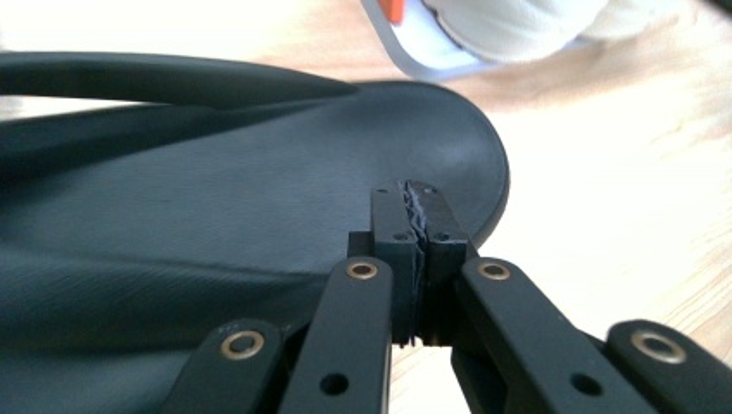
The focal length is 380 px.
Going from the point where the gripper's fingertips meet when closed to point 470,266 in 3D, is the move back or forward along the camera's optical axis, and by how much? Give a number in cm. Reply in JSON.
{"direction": "back", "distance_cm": 3.7}

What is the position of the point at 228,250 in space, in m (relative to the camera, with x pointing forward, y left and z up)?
(0.138, 0.051, -0.016)

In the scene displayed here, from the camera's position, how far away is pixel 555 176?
0.728 ft

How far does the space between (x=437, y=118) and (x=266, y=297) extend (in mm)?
126

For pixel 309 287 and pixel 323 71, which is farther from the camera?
pixel 323 71

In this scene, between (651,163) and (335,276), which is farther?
(651,163)

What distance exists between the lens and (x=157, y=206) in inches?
5.27

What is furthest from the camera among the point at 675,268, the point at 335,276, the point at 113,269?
the point at 675,268

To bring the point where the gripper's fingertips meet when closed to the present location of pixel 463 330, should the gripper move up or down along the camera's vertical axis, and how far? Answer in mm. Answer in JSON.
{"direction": "down", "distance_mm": 24}

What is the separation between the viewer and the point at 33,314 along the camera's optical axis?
98mm

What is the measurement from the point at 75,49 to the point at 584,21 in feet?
0.77

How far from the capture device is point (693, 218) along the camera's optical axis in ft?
0.84

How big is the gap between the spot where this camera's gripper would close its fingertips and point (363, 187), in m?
0.06

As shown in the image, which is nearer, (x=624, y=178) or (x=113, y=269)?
(x=113, y=269)

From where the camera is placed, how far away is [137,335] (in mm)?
111

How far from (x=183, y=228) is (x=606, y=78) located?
0.965ft

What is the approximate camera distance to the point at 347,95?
0.18m

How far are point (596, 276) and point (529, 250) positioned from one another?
48mm

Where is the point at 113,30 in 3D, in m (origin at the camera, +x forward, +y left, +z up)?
(0.156, 0.106, 0.074)

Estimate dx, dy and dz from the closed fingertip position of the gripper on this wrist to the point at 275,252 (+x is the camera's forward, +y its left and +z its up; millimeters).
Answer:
(34, 45, -16)

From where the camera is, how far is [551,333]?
0.06 meters

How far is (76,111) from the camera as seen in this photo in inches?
5.13

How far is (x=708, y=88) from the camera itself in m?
0.32

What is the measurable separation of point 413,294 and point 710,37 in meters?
0.45

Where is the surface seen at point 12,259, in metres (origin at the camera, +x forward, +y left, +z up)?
(0.100, 0.095, -0.014)

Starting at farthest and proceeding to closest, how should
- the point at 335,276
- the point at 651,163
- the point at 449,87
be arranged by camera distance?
the point at 651,163, the point at 449,87, the point at 335,276

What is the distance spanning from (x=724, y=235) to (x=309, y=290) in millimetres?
302
